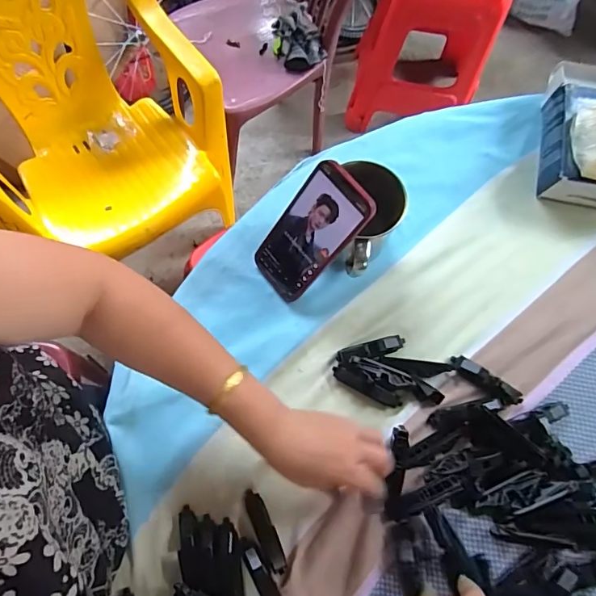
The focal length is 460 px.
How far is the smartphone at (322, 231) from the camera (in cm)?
50.3
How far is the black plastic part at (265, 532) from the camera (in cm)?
46.4
